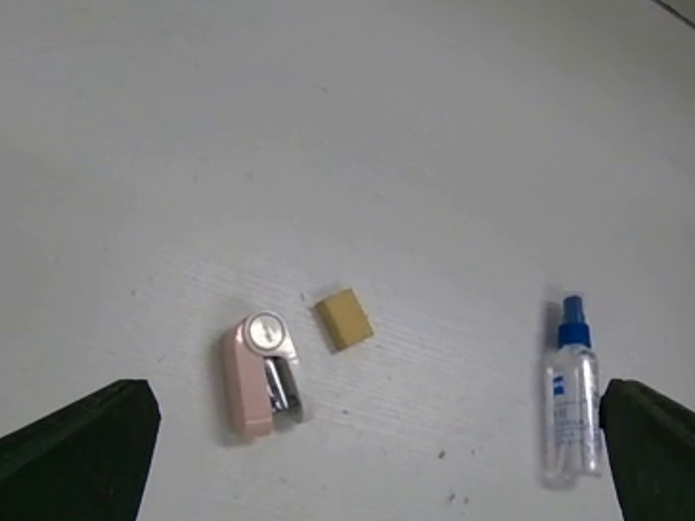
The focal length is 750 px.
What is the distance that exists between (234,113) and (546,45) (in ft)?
0.970

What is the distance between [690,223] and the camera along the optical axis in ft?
2.105

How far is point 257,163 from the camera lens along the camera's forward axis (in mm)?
468

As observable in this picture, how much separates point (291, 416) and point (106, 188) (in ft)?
0.527

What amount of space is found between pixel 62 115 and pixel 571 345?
0.348 metres

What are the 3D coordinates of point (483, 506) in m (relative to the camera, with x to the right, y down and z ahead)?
(0.086, 0.156, 0.459)

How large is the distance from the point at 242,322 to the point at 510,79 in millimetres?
318

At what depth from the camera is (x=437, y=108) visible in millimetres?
549

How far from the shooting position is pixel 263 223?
1.498 ft

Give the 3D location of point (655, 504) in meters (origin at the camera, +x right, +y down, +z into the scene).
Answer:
(0.050, 0.040, 0.116)

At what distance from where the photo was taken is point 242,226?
17.69 inches

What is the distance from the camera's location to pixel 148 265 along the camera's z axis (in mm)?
417

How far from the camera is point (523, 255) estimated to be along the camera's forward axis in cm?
54.1

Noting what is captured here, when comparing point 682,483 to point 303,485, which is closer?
point 682,483

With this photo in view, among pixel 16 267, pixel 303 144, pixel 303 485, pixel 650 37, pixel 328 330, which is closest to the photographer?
pixel 16 267

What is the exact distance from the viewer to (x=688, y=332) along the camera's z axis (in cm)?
59.6

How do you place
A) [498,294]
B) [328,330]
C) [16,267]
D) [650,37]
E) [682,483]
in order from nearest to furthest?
[682,483], [16,267], [328,330], [498,294], [650,37]

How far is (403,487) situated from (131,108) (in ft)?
0.889

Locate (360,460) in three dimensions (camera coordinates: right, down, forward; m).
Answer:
(0.008, 0.118, 0.434)

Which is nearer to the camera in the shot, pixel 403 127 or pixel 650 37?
pixel 403 127

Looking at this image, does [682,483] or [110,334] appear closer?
[682,483]

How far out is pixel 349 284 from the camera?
1.538 feet

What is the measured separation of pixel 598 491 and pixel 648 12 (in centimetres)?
46.4
